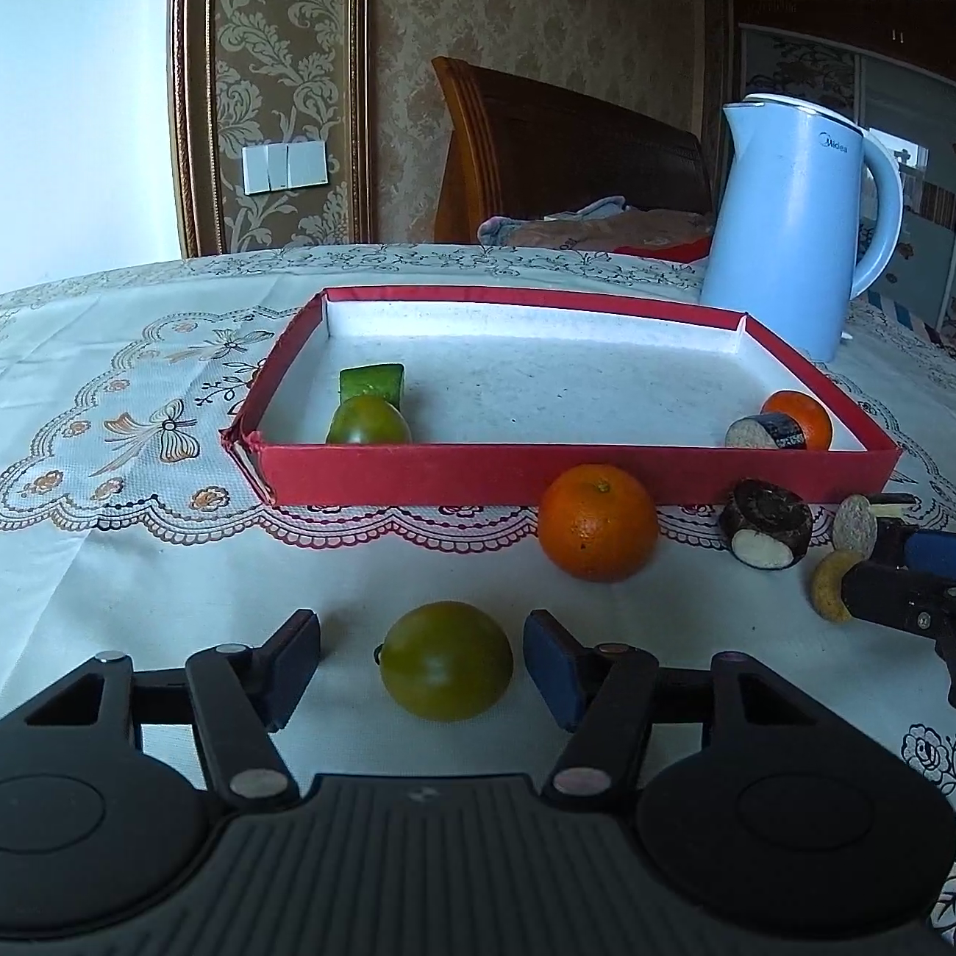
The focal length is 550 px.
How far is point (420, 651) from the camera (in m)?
0.133
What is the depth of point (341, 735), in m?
0.138
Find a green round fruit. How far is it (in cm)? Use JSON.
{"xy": [446, 659], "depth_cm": 13.1}
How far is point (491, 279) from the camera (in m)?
0.487
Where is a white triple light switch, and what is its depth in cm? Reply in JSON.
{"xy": [274, 167], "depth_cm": 83.9}
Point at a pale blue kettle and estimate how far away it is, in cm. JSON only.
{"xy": [781, 263], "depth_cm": 36.5}
